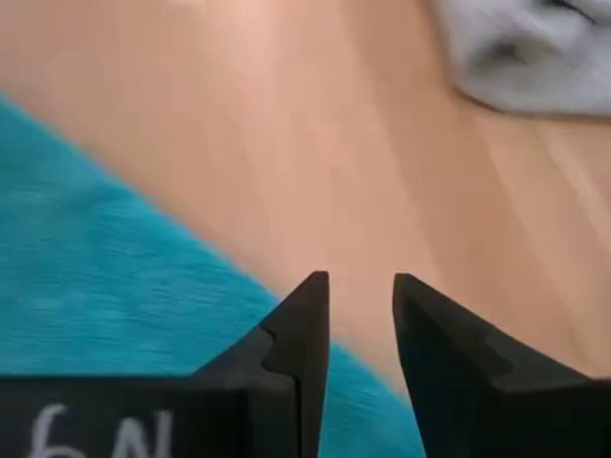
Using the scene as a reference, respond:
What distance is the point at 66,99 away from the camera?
209mm

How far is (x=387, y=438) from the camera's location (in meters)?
0.14

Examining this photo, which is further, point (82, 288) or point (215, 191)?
point (215, 191)

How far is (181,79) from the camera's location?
215 millimetres

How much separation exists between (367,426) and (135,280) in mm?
104

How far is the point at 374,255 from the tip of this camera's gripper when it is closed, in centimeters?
7.3

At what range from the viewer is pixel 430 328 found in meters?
0.08

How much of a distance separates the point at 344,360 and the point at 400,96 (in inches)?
5.38

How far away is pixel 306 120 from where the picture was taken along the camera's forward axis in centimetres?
20.6

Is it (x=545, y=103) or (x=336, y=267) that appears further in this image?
(x=545, y=103)

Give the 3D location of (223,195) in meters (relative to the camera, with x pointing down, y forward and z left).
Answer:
(-0.015, 0.190, 0.037)

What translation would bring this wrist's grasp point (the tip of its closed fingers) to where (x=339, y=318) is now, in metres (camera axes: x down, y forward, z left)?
(0.018, 0.060, 0.003)

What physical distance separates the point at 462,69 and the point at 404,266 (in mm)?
104

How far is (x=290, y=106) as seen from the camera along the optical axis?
21.0 centimetres

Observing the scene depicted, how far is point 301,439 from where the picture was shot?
6.7 centimetres

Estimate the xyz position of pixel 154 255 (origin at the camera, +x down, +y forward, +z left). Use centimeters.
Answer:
(1.0, 17.0, 6.0)

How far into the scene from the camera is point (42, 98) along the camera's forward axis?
209mm

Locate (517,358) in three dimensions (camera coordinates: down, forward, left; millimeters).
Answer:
(20, 62, -33)

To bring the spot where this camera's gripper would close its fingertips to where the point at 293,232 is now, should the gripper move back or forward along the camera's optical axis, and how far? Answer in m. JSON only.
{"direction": "forward", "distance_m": 0.075}

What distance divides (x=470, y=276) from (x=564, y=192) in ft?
0.22

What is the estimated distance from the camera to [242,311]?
16.3cm

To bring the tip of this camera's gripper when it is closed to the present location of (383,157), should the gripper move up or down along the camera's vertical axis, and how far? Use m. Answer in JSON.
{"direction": "up", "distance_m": 0.053}

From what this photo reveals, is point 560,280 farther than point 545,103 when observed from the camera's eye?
No

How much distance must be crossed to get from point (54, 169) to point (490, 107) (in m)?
0.21
